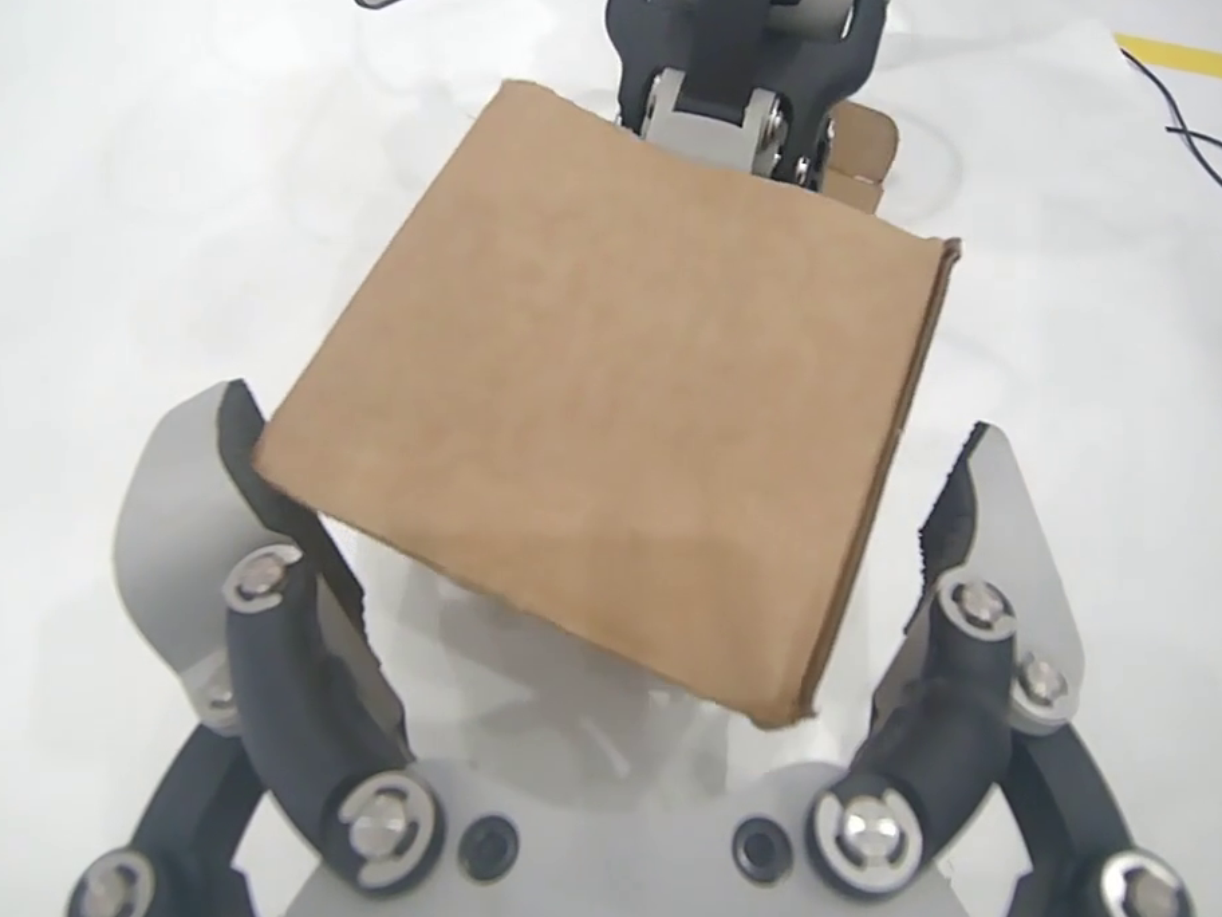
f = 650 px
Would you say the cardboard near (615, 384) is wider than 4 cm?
Yep.
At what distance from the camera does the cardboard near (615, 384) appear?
Around 9.7 cm.
